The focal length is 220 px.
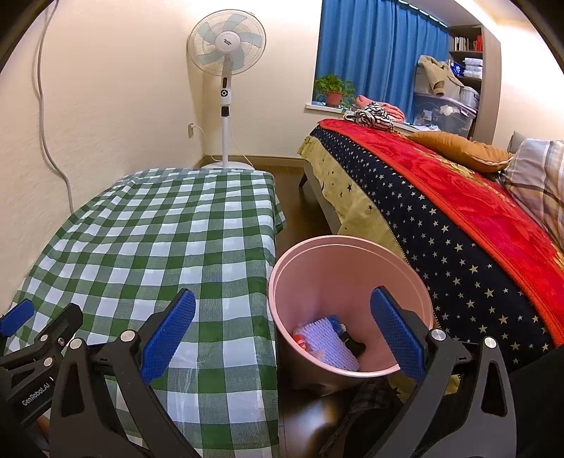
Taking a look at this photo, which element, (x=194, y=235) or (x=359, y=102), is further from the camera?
(x=359, y=102)

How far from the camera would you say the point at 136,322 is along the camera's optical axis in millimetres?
199

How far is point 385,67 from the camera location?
1588mm

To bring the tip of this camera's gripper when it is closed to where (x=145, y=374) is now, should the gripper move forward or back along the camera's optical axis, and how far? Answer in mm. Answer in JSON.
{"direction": "back", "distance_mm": 79}

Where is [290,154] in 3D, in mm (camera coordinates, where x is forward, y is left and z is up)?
(1582, -69, 588)

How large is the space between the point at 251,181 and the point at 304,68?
1246 mm

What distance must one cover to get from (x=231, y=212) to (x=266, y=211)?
0.07 m

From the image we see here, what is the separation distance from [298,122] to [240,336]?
60.70 inches

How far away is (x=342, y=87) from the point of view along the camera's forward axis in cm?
146.2

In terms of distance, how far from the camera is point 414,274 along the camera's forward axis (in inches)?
12.12

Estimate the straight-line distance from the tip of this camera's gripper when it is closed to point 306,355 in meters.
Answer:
0.12

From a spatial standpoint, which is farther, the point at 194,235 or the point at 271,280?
the point at 194,235

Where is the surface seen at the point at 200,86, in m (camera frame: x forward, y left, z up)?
(1.158, 0.554, 0.984)

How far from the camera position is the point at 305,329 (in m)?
0.42

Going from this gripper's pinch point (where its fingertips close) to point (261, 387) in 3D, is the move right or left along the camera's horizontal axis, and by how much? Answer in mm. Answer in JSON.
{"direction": "left", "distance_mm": 19}

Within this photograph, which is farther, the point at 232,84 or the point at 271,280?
the point at 232,84

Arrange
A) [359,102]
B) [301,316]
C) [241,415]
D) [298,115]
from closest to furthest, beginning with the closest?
1. [241,415]
2. [301,316]
3. [298,115]
4. [359,102]

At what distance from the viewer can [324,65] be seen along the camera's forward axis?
5.368 feet

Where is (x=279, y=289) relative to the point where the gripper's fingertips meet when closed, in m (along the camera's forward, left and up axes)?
(0.179, 0.004, -0.047)

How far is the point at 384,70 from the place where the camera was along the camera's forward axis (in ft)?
5.32

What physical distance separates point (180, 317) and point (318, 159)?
936mm

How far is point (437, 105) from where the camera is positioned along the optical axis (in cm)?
148.8

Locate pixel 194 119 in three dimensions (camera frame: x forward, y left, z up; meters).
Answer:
(1.203, 0.568, 0.731)

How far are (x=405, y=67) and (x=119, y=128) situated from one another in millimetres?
2629

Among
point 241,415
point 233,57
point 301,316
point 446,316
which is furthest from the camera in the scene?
point 233,57

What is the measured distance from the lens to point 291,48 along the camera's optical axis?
3.587ft

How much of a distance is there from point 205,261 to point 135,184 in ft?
1.26
